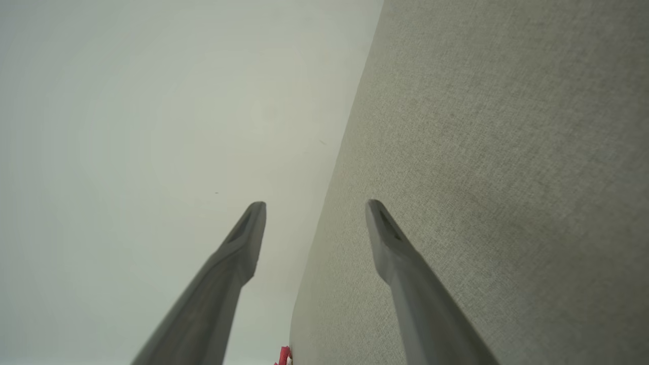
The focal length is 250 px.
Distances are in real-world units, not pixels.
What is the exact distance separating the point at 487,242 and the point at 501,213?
0.062 ft

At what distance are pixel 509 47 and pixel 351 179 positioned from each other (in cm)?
22.8

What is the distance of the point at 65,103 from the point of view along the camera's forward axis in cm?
51.3

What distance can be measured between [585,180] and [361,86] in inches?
13.61

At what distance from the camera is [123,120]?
0.55 m

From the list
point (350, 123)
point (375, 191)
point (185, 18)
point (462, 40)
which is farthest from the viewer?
point (185, 18)

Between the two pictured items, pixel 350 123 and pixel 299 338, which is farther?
pixel 299 338

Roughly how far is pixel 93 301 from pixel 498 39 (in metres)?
1.23

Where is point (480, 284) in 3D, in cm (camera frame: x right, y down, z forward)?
(9.2, 5.0, 14.7)

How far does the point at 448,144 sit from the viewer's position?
17.9 centimetres

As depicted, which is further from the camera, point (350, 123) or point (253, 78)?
point (253, 78)

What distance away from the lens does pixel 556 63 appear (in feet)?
0.39

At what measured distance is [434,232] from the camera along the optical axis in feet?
0.61

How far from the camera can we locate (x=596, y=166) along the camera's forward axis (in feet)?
0.33

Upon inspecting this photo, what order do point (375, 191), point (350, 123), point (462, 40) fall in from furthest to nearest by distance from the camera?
point (350, 123) > point (375, 191) > point (462, 40)

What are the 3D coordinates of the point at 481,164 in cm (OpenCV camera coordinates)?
(9.6, -2.3, 15.3)

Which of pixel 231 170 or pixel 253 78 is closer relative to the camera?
pixel 253 78

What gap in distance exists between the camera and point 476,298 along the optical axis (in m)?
0.15

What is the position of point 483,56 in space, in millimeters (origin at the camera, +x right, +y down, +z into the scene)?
(102, -94, 158)

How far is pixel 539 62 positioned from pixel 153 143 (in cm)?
69.8

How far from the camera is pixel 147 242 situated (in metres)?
0.74

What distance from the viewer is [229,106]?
55.5cm

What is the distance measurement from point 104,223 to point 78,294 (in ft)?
1.12
